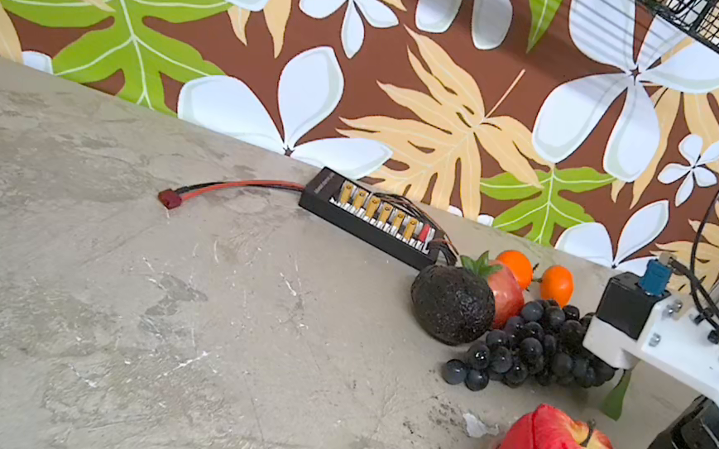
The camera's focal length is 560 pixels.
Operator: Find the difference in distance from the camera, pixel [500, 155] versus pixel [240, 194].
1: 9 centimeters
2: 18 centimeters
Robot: 2: 18 centimeters
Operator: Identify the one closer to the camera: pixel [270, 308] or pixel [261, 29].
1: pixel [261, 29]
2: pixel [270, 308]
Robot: 2: pixel [270, 308]
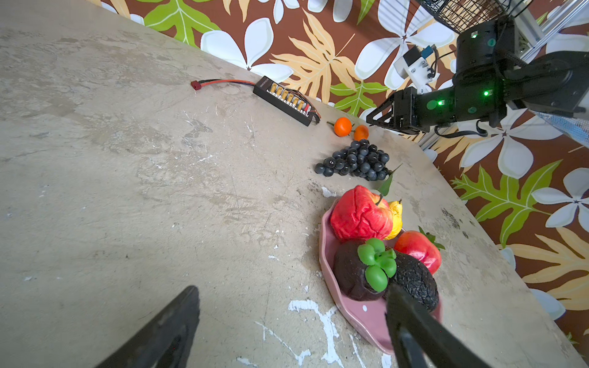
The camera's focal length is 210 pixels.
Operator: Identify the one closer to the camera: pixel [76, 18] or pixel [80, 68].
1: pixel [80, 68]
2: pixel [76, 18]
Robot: 1: pixel [80, 68]
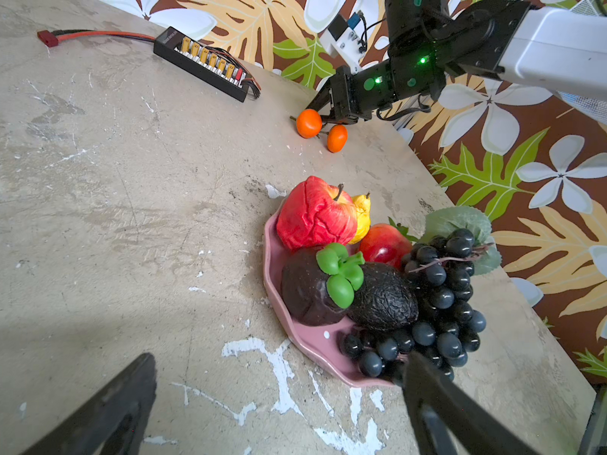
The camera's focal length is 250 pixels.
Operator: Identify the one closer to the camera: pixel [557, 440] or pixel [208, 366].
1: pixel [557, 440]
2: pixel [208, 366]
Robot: 2: pixel [208, 366]
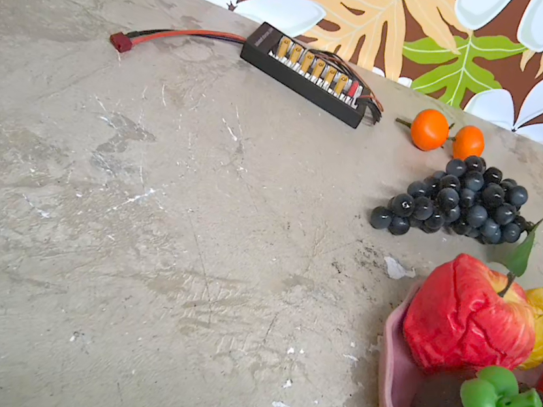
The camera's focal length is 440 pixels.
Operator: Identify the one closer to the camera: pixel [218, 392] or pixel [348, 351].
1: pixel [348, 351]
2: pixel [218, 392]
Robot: 2: pixel [218, 392]
